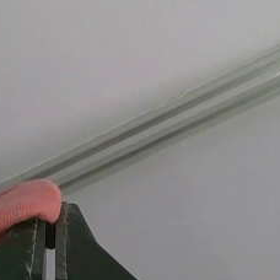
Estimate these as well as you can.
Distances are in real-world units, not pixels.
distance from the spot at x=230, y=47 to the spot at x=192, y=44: 4cm
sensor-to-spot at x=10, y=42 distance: 39cm
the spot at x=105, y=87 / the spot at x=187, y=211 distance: 14cm
